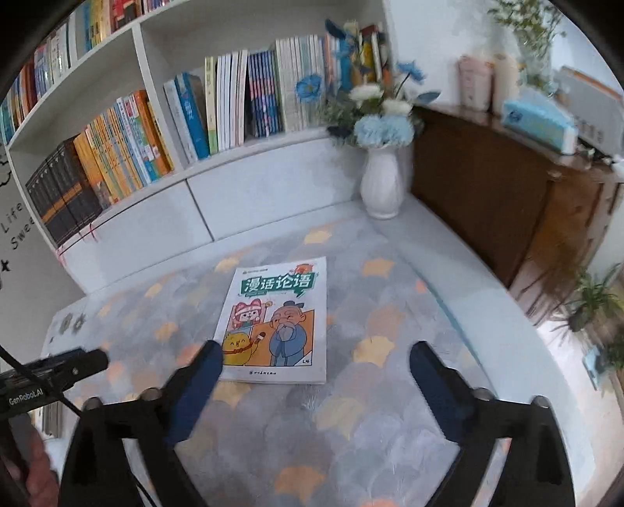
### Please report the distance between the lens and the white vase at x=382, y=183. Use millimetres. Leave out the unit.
426

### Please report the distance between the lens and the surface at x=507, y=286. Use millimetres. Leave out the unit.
312

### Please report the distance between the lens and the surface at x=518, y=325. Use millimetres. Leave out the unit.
259

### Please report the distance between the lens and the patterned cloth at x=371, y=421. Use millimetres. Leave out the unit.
220

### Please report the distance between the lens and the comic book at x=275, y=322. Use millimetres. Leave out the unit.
328

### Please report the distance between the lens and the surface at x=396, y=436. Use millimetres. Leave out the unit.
204

